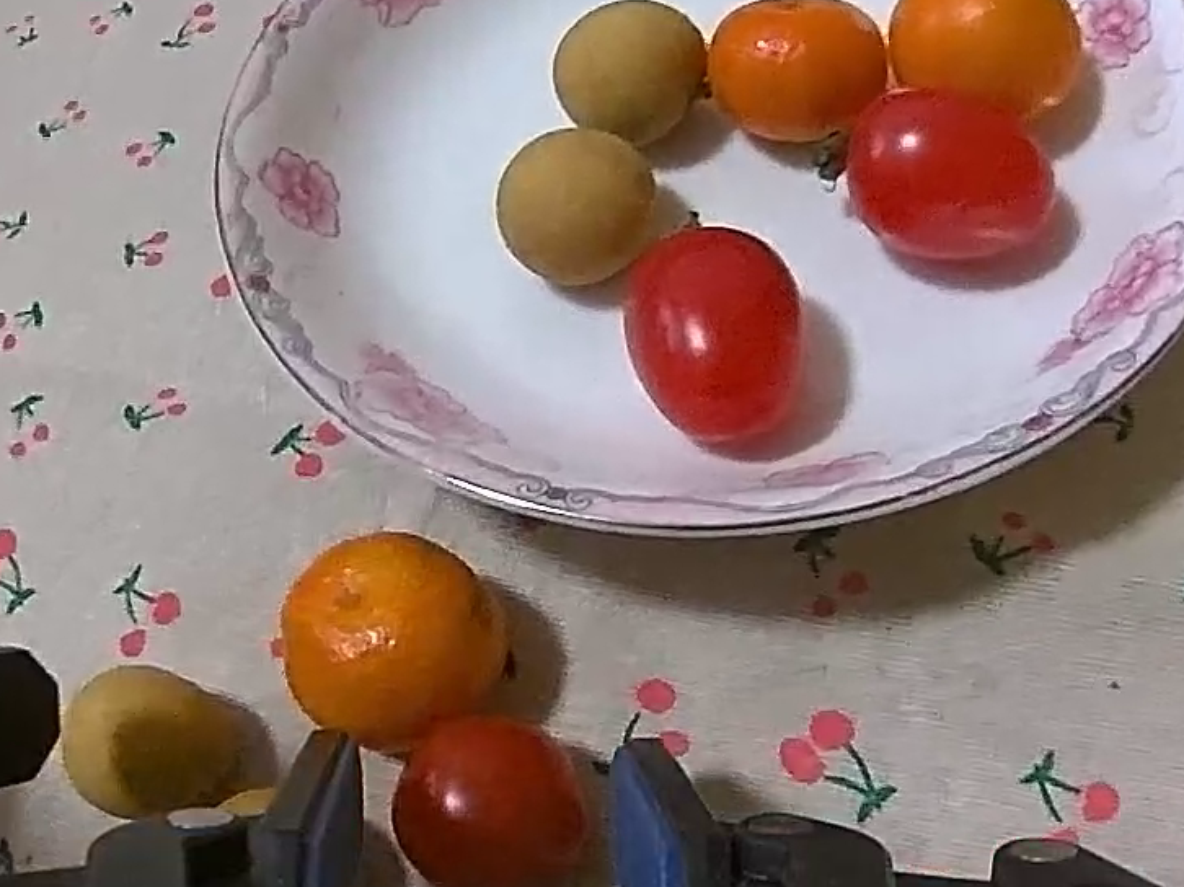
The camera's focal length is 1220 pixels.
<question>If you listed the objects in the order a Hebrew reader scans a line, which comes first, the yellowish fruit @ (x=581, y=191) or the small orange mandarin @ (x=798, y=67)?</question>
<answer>The small orange mandarin</answer>
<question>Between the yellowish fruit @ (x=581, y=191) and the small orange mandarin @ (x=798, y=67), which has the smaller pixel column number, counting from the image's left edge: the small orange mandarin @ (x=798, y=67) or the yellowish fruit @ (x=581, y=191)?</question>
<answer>The yellowish fruit</answer>
